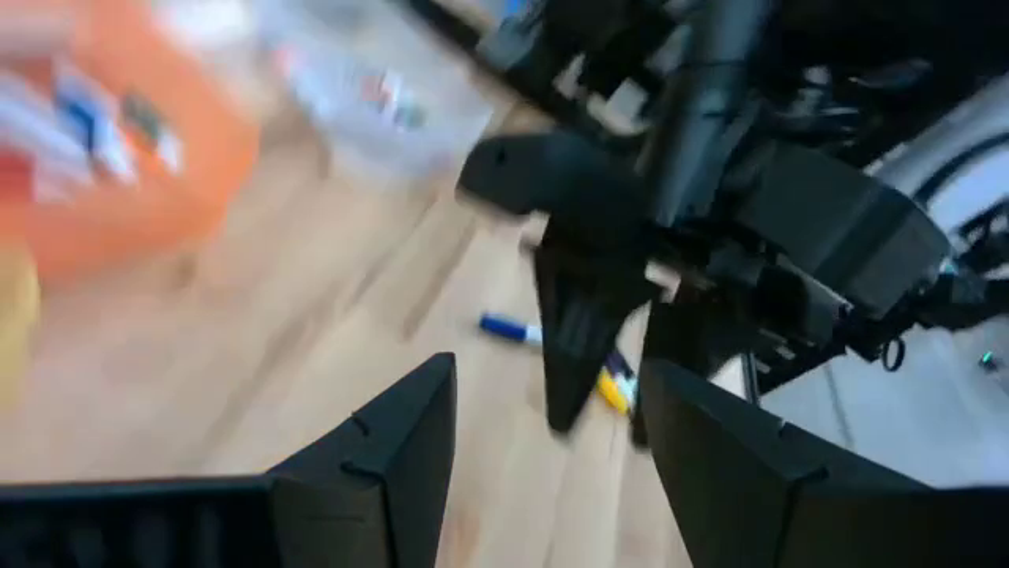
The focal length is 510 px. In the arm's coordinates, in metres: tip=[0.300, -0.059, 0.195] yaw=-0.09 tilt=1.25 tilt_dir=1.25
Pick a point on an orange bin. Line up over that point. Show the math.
Orange bin: pixel (109, 158)
Spot straight below the gripper: below the image
Error right in the image ≈ -0.167 m
Error up in the image ≈ 0.190 m
Image right, in the arm's axes = (cos(yaw), sin(yaw)) = (cos(-0.09), sin(-0.09)) = (0.996, -0.090)
Image up, in the arm's axes = (-sin(yaw), cos(yaw)) = (0.090, 0.996)
Move = error right × image right + error up × image up = -0.167 × (0.996, -0.090) + 0.190 × (0.090, 0.996) = (-0.149, 0.204) m
New position = tip + move = (0.300, -0.059) + (-0.149, 0.204) = (0.151, 0.145) m
Length of the move = √((-0.149)² + 0.204²) = 0.253 m
Lined up before moving (within 0.02 m)? 0.253 ≥ 0.02, so no
